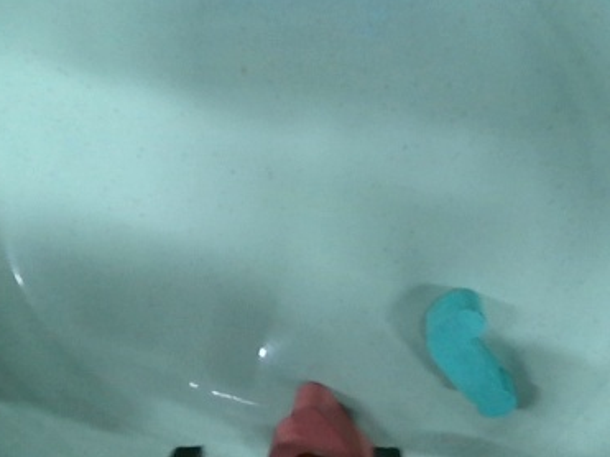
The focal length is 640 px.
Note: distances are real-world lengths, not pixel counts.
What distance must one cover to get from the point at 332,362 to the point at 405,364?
0.017 meters

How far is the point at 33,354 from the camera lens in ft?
0.536

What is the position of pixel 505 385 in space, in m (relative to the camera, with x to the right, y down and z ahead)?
(0.046, 0.036, 0.143)

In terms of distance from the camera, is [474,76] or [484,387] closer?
[474,76]

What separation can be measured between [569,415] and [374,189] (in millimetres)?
69

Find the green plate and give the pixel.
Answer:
(290, 86)

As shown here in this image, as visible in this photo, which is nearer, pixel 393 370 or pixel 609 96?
pixel 609 96

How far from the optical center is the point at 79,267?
0.492 ft

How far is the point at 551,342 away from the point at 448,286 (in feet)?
0.086

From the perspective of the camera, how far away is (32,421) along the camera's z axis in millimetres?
169

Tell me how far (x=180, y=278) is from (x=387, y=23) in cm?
7.3

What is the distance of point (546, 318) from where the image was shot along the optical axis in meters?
0.136

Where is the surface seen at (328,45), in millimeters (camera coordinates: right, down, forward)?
(4, -34, 118)

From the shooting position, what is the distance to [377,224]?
134mm

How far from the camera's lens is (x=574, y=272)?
0.425 feet

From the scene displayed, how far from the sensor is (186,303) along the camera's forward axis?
0.151 metres

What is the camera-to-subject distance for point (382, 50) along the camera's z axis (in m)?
0.117

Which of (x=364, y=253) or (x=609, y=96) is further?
(x=364, y=253)
